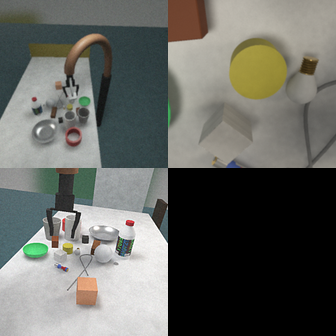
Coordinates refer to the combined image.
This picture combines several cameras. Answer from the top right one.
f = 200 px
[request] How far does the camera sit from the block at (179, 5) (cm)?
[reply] 12.3
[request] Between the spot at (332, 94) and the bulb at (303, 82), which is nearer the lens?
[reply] bulb at (303, 82)
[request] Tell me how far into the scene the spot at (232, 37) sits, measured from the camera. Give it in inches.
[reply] 6.5
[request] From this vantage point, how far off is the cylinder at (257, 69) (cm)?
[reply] 14.6
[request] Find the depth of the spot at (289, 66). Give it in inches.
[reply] 7.0
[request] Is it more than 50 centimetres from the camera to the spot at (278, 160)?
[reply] no
